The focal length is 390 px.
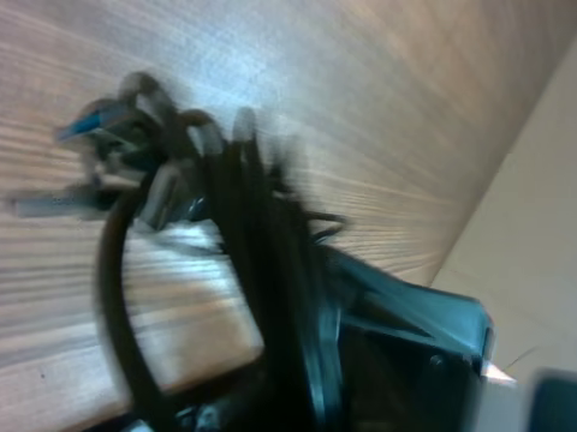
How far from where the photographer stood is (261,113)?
26.5cm

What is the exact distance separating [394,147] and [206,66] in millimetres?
249

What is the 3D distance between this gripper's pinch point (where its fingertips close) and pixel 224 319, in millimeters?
275

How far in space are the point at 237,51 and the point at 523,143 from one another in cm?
70.5

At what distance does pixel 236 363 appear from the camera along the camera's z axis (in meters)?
0.407

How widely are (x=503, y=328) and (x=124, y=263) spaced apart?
775 mm

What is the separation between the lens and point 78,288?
0.238 metres

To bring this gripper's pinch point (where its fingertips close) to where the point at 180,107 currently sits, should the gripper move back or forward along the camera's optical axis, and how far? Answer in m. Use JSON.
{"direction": "forward", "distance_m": 0.128}

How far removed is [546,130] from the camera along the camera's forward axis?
2.302 feet

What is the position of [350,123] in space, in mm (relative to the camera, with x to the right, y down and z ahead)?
(54, -81, 337)

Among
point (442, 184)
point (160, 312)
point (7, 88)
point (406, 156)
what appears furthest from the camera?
point (442, 184)

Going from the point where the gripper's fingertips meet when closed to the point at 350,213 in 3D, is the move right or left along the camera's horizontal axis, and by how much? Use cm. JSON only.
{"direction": "right", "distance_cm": 5.9}

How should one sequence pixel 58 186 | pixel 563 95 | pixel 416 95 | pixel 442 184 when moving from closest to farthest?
pixel 58 186
pixel 416 95
pixel 442 184
pixel 563 95

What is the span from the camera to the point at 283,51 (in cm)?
25.0

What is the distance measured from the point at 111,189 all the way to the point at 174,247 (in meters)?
0.067

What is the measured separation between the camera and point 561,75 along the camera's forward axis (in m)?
0.684

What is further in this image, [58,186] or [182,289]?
[182,289]

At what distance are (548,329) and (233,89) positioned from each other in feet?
2.554

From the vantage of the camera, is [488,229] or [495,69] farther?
[488,229]

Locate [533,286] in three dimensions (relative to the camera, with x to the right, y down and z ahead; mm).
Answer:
(484, 140, 726)

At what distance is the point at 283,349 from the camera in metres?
0.071

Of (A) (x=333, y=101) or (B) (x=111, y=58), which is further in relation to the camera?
(A) (x=333, y=101)

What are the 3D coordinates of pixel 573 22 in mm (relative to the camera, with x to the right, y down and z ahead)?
(488, -333, 617)

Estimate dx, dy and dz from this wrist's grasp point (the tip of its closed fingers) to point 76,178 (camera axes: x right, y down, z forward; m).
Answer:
(-0.114, -0.053, 0.110)

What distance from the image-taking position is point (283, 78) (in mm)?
262

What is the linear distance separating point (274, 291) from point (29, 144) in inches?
6.53

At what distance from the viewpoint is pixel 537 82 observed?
2.120 ft
